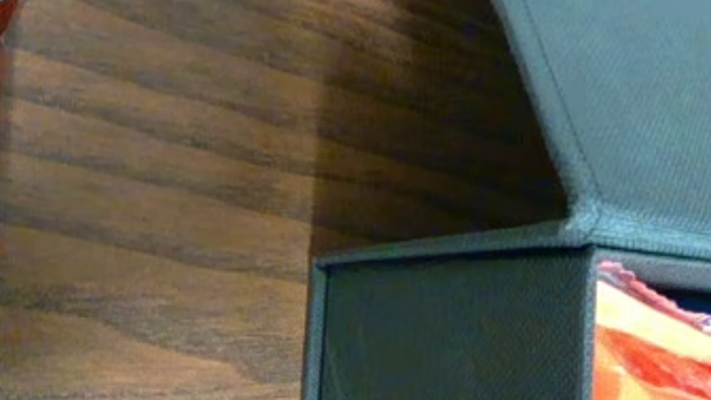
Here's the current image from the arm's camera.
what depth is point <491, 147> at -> roughly 0.19 m
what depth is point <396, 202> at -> roughly 0.17 m
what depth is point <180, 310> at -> roughly 0.15 m
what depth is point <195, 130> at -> roughly 0.15 m
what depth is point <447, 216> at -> roughly 0.18 m
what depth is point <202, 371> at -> roughly 0.15 m
